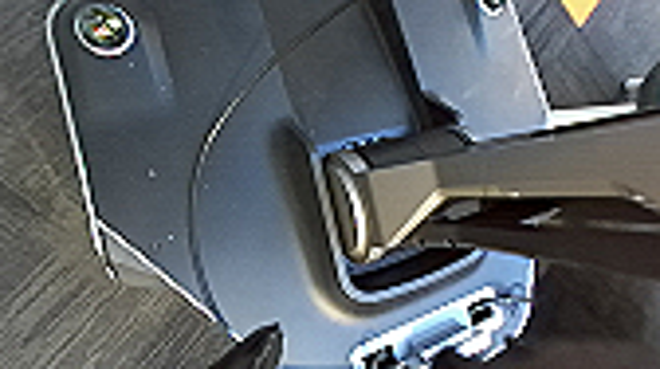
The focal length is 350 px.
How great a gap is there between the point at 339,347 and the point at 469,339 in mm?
182

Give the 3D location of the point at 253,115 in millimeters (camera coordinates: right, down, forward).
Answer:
(-84, -92, 411)

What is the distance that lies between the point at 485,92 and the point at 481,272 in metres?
0.259

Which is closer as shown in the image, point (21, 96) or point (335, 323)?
point (335, 323)

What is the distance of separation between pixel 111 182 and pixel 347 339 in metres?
0.310

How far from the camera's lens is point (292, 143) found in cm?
41.9

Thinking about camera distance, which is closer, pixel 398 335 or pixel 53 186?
pixel 398 335

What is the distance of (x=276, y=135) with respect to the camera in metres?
0.417

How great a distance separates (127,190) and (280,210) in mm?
161

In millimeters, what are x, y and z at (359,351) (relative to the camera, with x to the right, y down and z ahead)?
(40, 185, 414)

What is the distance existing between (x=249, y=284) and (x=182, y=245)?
0.084 metres

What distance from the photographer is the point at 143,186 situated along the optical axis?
1.209ft

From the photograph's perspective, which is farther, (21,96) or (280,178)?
(21,96)

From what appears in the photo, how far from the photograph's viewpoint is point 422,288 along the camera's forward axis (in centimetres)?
43.5

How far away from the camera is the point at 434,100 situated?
47.3 cm

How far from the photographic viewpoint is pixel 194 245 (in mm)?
381

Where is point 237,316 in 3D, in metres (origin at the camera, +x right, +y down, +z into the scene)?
(-0.096, 0.133, 0.384)

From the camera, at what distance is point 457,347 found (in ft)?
1.496

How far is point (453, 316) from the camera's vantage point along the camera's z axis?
45.7 cm

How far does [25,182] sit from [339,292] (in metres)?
0.554

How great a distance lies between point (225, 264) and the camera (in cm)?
38.7
